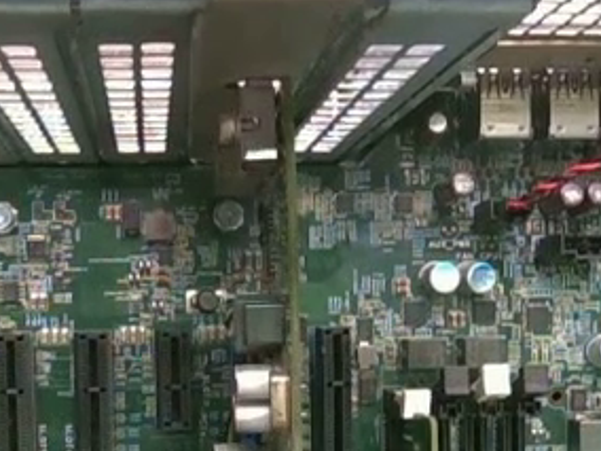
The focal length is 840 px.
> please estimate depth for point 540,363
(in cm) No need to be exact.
That's 23 cm.
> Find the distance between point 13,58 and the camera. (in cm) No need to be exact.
13 cm.
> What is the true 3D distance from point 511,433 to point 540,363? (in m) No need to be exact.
I'd say 0.02 m.
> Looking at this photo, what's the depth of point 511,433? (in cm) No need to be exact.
It's 22 cm away.
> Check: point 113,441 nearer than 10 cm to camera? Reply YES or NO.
NO
